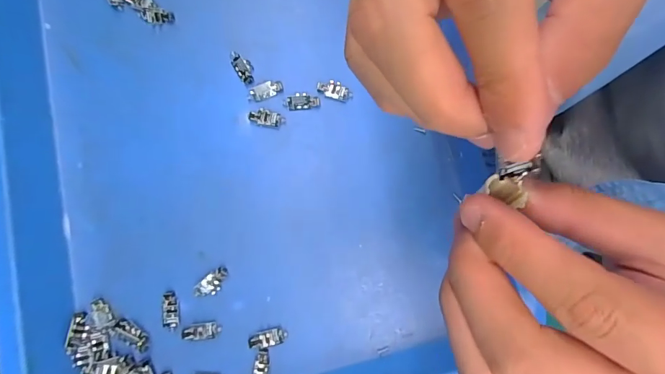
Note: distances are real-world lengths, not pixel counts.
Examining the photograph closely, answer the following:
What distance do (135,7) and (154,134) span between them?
0.349ft

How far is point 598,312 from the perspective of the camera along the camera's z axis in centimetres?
10.4

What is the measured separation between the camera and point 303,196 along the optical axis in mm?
318

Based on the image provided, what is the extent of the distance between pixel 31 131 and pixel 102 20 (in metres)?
0.101

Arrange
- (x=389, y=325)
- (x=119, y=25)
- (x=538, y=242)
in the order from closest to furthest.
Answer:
1. (x=538, y=242)
2. (x=389, y=325)
3. (x=119, y=25)

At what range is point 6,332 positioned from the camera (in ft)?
0.955

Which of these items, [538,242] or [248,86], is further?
[248,86]

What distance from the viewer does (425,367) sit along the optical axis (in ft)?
0.930

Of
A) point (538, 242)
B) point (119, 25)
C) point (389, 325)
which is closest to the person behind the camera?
point (538, 242)

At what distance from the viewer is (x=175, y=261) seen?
321mm

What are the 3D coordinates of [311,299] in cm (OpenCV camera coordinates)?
(-1.4, 8.0, 31.3)

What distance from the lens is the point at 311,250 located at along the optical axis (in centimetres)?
31.5

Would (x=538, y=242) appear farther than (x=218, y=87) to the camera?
No

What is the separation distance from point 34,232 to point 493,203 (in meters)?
0.317

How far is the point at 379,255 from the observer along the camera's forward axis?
1.028 ft

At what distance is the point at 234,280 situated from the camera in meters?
0.316

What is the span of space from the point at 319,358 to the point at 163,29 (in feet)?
0.904

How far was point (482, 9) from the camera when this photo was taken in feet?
0.296

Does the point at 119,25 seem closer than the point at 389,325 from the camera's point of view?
No

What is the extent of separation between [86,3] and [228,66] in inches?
5.18

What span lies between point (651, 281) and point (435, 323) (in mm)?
192

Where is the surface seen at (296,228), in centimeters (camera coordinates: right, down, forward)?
(-2.5, 3.0, 31.6)

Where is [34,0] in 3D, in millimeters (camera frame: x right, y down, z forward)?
(-236, -151, 355)
